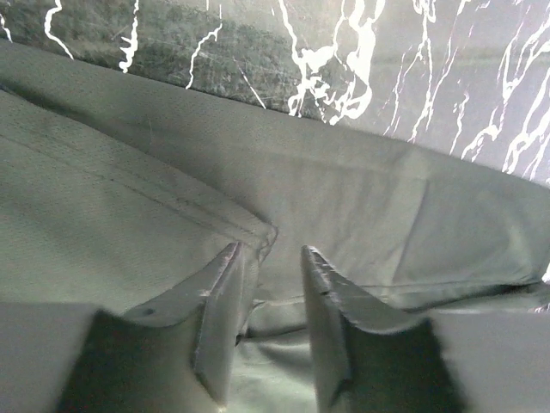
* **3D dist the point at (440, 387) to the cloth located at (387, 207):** 206 millimetres.
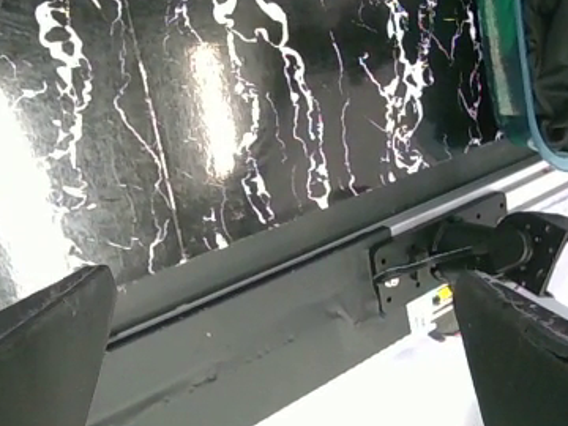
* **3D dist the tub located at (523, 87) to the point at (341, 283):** 255 millimetres.
